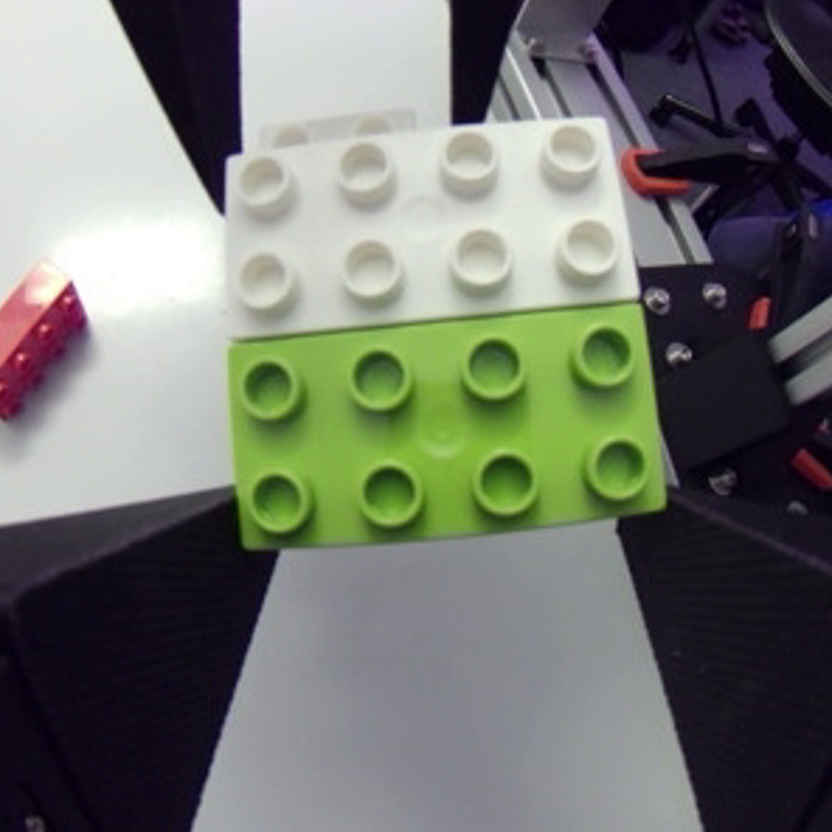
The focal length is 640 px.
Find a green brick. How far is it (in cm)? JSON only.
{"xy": [448, 428], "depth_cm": 9.7}
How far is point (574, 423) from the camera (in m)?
0.096
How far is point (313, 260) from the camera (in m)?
0.103
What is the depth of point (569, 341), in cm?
9.9
